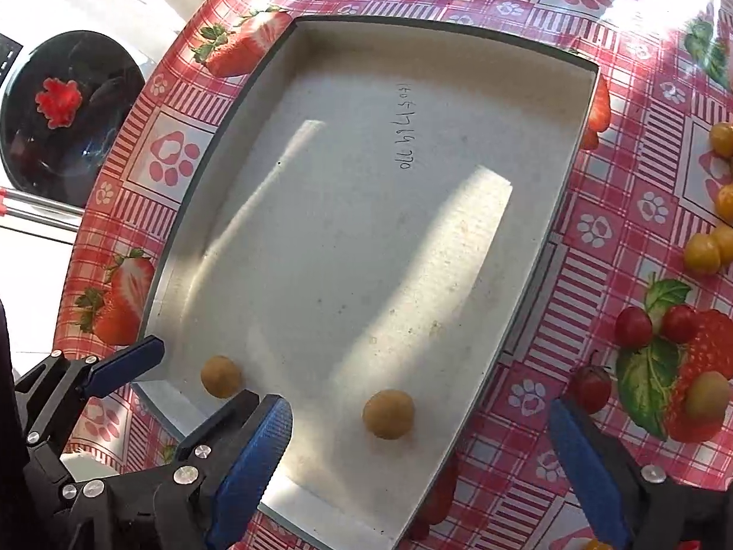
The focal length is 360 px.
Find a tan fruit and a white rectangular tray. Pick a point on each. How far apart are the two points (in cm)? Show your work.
Tan fruit: pixel (389, 409), depth ~ 16.5 cm
White rectangular tray: pixel (360, 233), depth ~ 19.8 cm
Gap in the image plane ~ 9.1 cm
Depth gap = 19.8 - 16.5 = 3.3 cm
Total distance = sqrt(gap in the image plane**2 + depth gap**2) = sqrt(9.1**2 + 3.3**2) = 9.7 cm
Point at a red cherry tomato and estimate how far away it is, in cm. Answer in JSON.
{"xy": [632, 326], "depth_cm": 15.4}
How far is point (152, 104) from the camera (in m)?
0.198
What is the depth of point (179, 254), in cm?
20.8
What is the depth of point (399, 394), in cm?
17.2
